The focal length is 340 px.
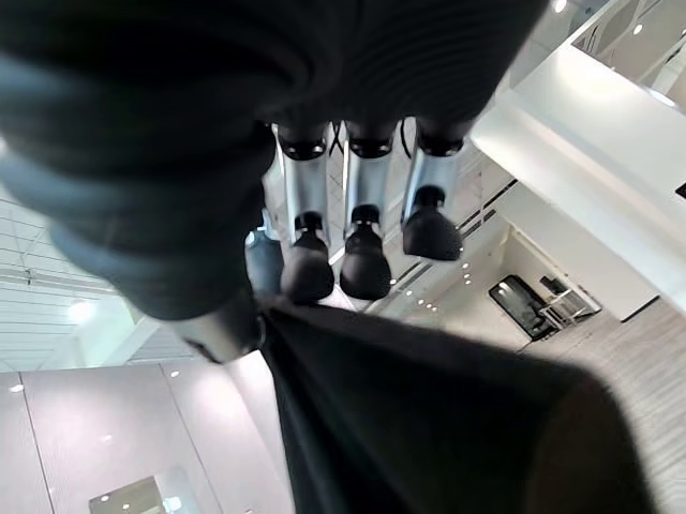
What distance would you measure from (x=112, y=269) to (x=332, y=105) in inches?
2.56

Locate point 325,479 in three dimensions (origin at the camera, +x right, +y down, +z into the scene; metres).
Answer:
(0.000, 0.043, 0.071)

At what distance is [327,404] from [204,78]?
2.51 inches

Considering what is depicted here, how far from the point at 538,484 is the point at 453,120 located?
3.63 inches

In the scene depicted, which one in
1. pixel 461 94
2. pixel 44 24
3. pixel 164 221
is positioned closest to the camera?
pixel 44 24

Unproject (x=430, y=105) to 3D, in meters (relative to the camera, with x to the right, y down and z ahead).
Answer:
(0.027, -0.045, 0.090)

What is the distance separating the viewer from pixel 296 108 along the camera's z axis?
0.291 ft

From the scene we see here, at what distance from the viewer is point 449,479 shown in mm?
52

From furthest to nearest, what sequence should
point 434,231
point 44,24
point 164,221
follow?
point 434,231 > point 164,221 > point 44,24

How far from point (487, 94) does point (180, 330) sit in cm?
10.5

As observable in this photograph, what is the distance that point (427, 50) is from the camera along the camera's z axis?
7.4cm

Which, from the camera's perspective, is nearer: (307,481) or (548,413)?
(548,413)

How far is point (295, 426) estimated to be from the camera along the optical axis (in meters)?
0.079

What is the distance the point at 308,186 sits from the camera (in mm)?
150

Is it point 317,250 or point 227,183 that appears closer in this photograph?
point 227,183

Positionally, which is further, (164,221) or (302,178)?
(302,178)

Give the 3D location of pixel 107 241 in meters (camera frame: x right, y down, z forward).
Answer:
(-0.044, -0.006, 0.068)

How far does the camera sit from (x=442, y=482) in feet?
0.172

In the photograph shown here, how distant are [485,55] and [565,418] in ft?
0.253

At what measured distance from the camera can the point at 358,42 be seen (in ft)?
0.227

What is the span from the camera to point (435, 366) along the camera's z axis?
0.195 ft

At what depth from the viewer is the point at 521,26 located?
0.240 feet

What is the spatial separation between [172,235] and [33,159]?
0.079 feet
